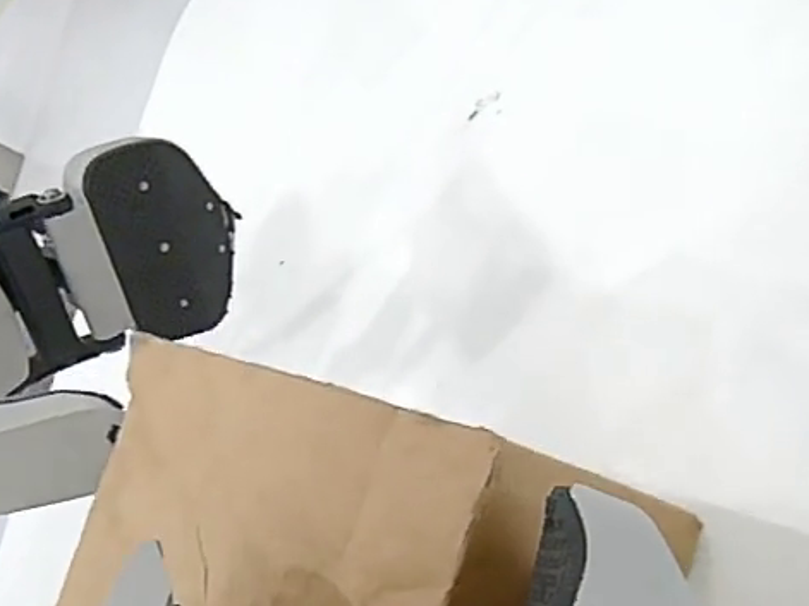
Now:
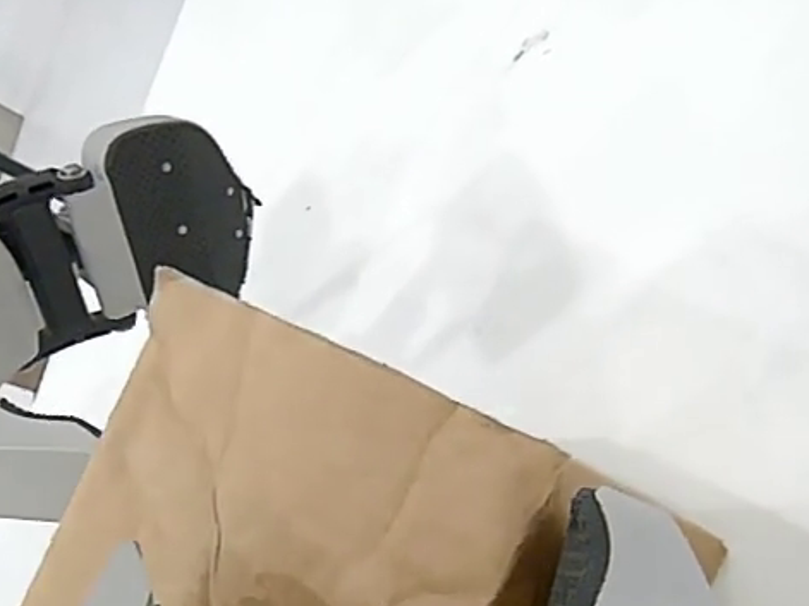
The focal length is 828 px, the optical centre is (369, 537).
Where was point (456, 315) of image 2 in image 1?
[436, 320]
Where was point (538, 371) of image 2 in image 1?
[520, 379]
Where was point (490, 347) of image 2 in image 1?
[473, 357]
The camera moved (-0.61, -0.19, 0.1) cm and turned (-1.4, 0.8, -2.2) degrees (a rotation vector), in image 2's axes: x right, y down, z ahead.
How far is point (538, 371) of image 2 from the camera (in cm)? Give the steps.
In image 1: (520, 379)
Lens distortion: small
Corrected for the turn = (520, 379) rotated by (1.4, -0.8, 2.2) degrees = (515, 364)
Parallax in x = 515 - 538 = -23 px
Pixels from centre = 515 - 369 = 146 px
Depth = (focal length * move right - pixels from centre * move ahead) / parallax = (828 * (-0.61) - 146 * 0.1) / (-23) = (-505.08 - 14.6) / (-23) = -519.68 / (-23) = 22.6 cm
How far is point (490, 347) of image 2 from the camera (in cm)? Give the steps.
In image 1: (473, 357)
Lens distortion: small
Corrected for the turn = (473, 357) rotated by (1.4, -0.8, 2.2) degrees = (469, 340)
Parallax in x = 469 - 490 = -21 px
Pixels from centre = 469 - 369 = 100 px
Depth = (focal length * move right - pixels from centre * move ahead) / parallax = (828 * (-0.61) - 100 * 0.1) / (-21) = (-505.08 - 10) / (-21) = -515.08 / (-21) = 24.5 cm
